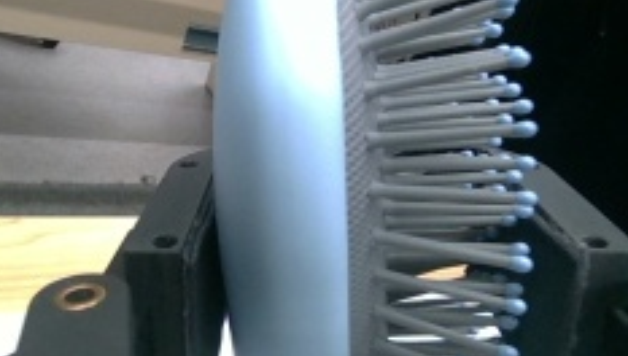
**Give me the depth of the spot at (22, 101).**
1.570 metres

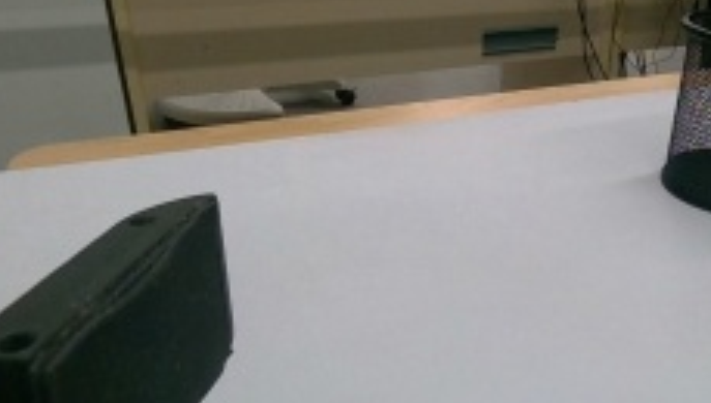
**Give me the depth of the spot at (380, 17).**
1.533 metres

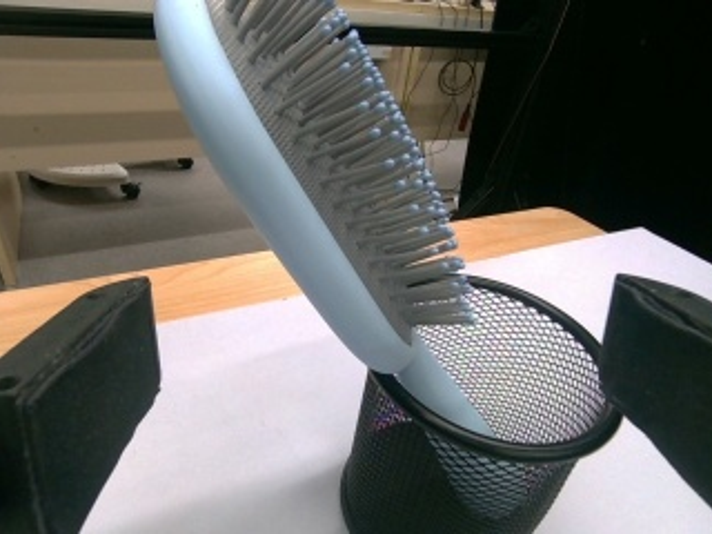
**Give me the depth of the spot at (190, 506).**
0.207 metres

